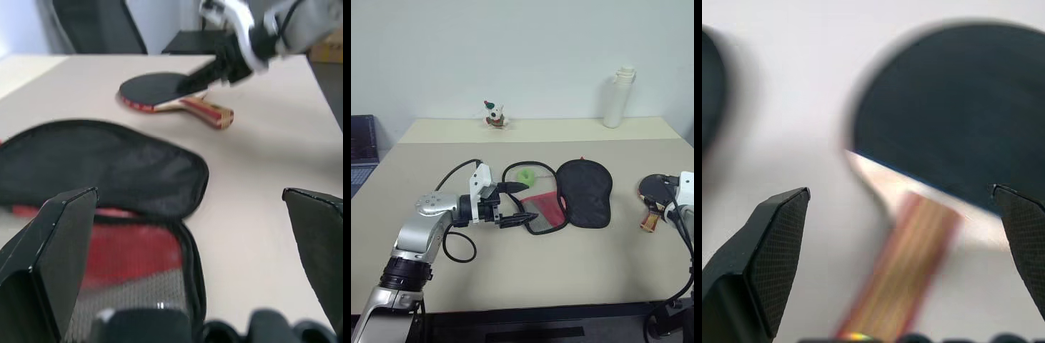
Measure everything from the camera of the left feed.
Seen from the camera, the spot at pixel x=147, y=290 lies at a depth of two hundred eleven millimetres.
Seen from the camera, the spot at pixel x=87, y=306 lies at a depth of two hundred one millimetres.
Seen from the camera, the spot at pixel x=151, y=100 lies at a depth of four hundred forty-eight millimetres.
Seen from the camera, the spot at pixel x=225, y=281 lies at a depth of two hundred sixteen millimetres.
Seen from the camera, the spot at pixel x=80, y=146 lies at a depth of three hundred seventy-two millimetres.
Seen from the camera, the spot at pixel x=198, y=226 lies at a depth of two hundred sixty millimetres.
